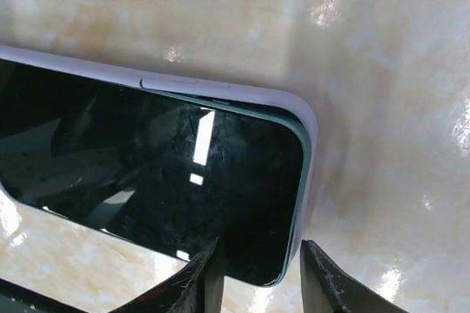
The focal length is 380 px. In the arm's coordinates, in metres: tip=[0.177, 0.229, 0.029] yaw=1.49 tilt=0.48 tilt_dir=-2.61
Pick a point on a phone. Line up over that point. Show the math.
Phone: at (163, 158)
Spot straight below the gripper: (262, 247)
Offset right in the picture ≈ -0.040 m
Offset up in the picture ≈ 0.034 m
Picture right, in the arm's axes = (cos(yaw), sin(yaw)) = (cos(1.49), sin(1.49)) = (0.081, 0.997)
Picture up, in the arm's axes = (-sin(yaw), cos(yaw)) = (-0.997, 0.081)
Move = offset right × picture right + offset up × picture up = -0.040 × (0.081, 0.997) + 0.034 × (-0.997, 0.081) = (-0.037, -0.037) m
Target = tip + move = (0.177, 0.229) + (-0.037, -0.037) = (0.140, 0.192) m
Length of the move = √((-0.037)² + (-0.037)²) = 0.052 m
Lined up to begin with (within 0.02 m)? 0.052 ≥ 0.02, so no
